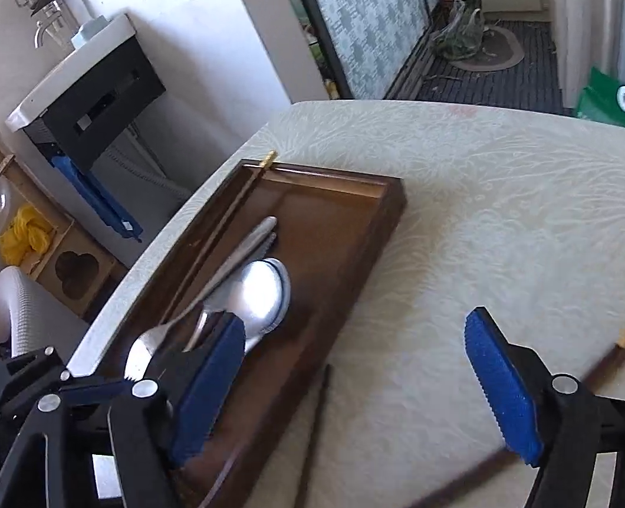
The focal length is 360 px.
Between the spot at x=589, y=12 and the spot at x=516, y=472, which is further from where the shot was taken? The spot at x=589, y=12.
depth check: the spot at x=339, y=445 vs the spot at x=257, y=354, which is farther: The spot at x=257, y=354.
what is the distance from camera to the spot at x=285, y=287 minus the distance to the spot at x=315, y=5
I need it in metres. About -0.530 m.
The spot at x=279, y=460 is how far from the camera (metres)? About 0.206 m.
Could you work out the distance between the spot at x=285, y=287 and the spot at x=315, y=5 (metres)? About 0.837 m.
